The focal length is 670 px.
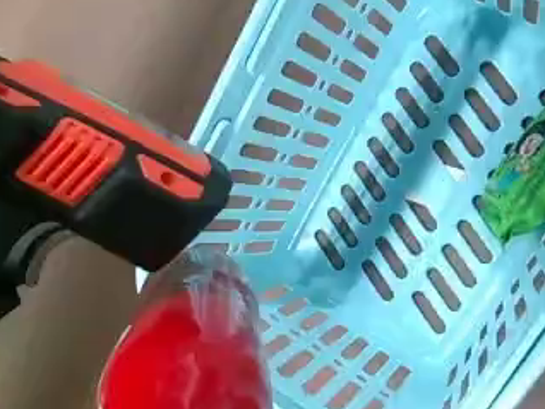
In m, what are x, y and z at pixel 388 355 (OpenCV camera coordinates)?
(0.090, 0.119, 0.523)

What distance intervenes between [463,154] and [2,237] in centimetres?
39.6

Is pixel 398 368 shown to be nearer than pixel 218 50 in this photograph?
Yes

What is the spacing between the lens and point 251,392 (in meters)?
0.170

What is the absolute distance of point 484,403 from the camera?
349 millimetres

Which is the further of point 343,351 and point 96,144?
point 343,351

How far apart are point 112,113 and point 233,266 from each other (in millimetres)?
70

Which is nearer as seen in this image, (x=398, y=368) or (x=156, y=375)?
(x=156, y=375)

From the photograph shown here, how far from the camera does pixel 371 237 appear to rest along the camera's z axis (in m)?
0.549

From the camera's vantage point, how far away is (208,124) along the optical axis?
403mm

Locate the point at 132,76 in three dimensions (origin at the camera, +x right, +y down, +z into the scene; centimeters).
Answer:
(-13.5, -12.3, 63.8)

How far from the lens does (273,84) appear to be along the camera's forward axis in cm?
42.1

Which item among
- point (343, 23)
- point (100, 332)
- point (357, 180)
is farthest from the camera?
point (100, 332)

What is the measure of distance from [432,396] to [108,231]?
33.0 centimetres

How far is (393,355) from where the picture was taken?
52.4cm

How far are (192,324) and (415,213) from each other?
0.379m

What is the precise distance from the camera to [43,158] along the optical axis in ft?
0.631

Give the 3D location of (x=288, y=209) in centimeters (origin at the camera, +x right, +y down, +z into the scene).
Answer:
(1.2, 0.5, 54.0)

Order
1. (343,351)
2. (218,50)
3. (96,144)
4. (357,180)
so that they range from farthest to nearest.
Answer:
(218,50) > (357,180) > (343,351) > (96,144)

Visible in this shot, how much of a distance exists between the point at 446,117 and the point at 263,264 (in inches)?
7.17

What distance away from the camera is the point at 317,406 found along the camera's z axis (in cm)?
40.9

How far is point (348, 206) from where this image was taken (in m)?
0.556

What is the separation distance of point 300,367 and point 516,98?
25.5 cm
